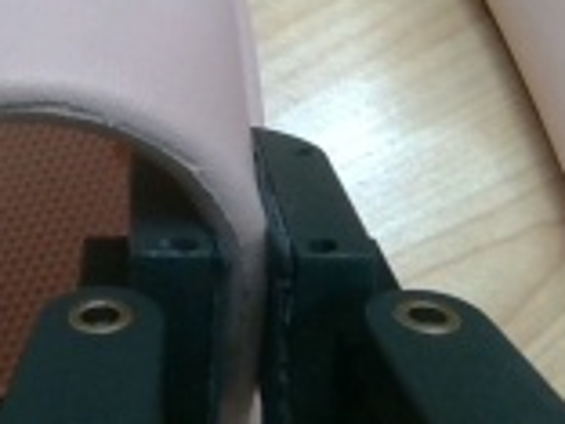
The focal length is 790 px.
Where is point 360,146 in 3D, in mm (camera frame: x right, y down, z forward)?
(17, -15, 185)

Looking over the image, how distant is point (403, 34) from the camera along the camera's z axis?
0.20 m

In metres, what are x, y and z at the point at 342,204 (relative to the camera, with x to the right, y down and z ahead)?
(0.007, -0.001, 0.098)

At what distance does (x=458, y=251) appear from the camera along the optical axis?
179 millimetres

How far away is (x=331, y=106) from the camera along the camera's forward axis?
0.19 m

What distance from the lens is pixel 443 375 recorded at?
7.1 centimetres

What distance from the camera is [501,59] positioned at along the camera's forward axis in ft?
0.68

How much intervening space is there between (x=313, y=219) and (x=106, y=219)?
61 mm

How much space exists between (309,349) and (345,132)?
105 mm

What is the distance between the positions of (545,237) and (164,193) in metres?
0.12

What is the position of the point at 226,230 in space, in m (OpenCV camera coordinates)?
(-0.007, 0.002, 0.091)

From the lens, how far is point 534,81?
0.648ft

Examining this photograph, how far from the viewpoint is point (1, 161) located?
0.14 meters

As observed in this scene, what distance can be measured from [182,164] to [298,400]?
29 millimetres

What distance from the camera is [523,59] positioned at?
20.1 cm

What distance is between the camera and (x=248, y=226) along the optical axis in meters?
0.09
